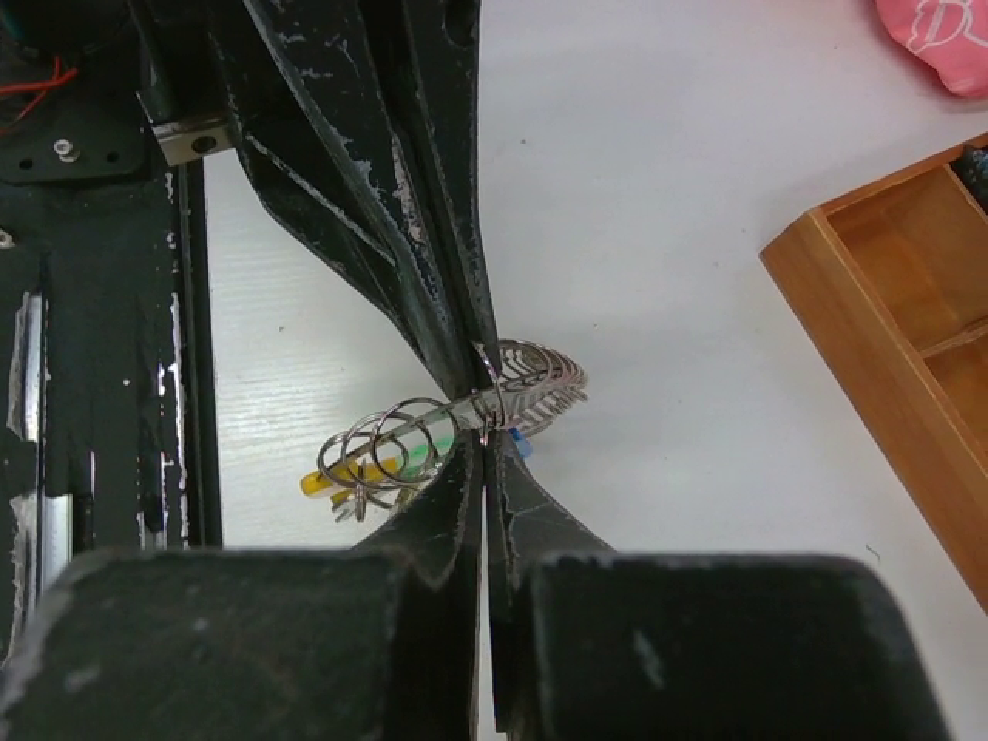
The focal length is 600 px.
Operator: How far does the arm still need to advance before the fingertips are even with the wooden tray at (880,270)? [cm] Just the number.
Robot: 17.7
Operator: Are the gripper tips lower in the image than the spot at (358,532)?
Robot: no
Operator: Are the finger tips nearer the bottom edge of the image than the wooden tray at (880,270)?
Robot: yes
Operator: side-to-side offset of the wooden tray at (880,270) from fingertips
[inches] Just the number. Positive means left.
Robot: -8.8
